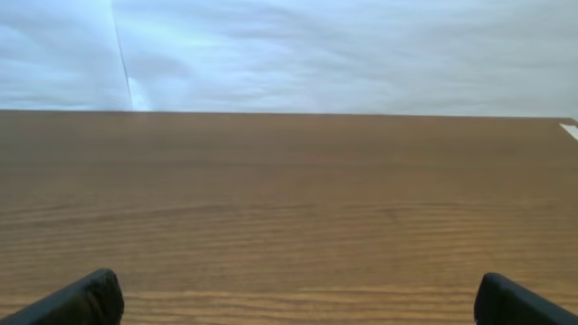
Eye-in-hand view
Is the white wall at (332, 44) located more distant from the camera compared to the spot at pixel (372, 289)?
yep

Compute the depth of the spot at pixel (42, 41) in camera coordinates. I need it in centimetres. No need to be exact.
57 centimetres from the camera.

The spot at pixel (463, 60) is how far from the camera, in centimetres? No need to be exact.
Roughly 62 centimetres from the viewpoint.

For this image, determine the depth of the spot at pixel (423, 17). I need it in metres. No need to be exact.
The spot at pixel (423, 17) sits about 0.58 metres away.

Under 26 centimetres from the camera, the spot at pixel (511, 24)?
nope

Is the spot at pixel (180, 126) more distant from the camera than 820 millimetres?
nope

